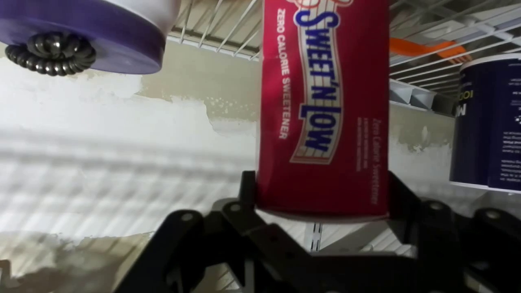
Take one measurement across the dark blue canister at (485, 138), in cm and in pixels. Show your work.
Real size ≈ 13.5 cm
Endpoints: (485, 57), (485, 188)
Size in the image = 188 − 57 = 131 px
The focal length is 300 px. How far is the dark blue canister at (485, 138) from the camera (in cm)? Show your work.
Distance from the camera = focal length × real size / size in the image = 300 × 13.5 / 131 = 30.9 cm
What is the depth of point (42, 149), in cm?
37.8
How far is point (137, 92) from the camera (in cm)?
41.1
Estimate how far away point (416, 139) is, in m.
0.574
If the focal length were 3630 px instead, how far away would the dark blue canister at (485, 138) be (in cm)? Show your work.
Distance from the camera = focal length × real size / size in the image = 3630 × 13.5 / 131 = 374.1 cm
